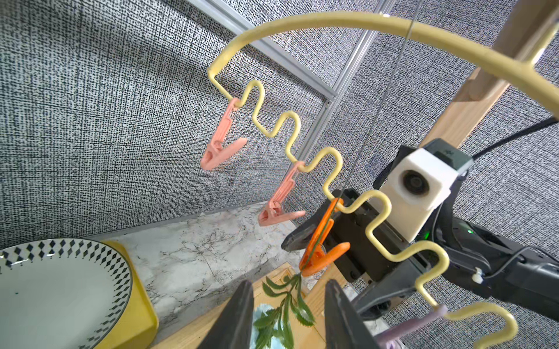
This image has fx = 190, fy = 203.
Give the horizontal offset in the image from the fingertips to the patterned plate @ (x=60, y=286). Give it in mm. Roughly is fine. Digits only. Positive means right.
-356
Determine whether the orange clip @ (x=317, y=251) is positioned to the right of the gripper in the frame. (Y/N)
Y
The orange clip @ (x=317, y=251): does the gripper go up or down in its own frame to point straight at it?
down
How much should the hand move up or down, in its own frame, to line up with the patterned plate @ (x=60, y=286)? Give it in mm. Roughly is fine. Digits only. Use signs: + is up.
-194
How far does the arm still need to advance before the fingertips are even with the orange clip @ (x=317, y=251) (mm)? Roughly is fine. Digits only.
62
